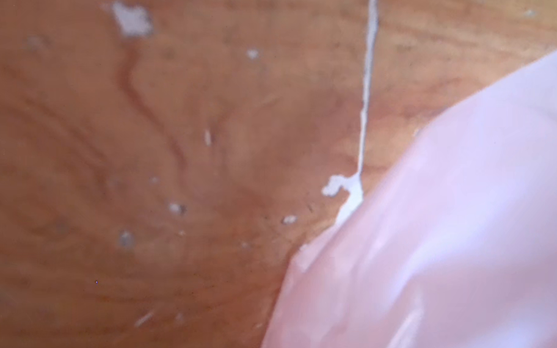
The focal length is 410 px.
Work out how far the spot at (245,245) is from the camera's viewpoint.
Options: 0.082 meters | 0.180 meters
0.082 meters
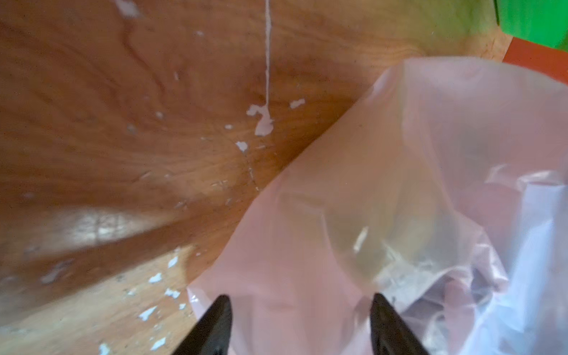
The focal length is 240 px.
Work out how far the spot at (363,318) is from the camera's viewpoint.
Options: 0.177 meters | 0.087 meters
0.087 meters
